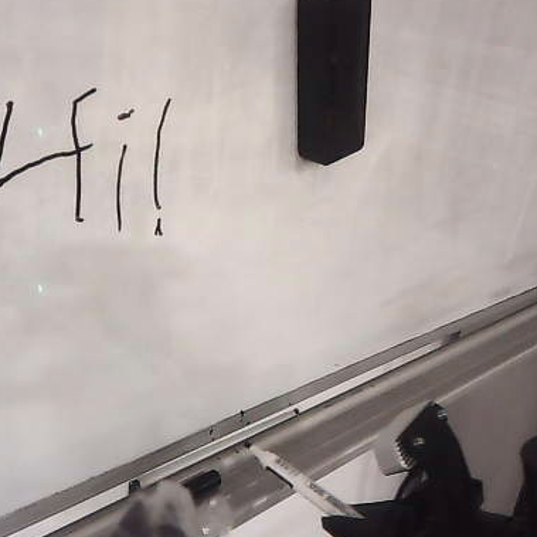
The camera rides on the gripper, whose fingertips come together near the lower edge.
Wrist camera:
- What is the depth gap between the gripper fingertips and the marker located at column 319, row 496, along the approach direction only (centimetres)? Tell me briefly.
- About 22.8 cm.
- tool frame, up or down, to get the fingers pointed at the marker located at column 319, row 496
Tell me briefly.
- It's down in the gripper's frame.
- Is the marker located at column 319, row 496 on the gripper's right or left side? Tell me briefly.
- Right for the marker located at column 319, row 496.
